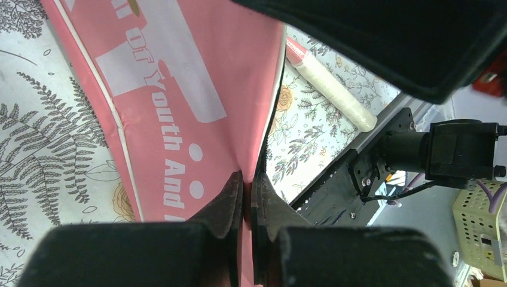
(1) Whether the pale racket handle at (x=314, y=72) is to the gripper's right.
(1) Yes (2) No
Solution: (1)
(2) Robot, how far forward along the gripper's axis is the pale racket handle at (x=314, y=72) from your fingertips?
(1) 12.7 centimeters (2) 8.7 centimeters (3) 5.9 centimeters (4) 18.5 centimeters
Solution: (4)
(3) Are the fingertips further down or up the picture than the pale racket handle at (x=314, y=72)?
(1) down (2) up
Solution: (1)
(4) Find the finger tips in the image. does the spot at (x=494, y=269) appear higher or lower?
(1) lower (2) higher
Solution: (1)
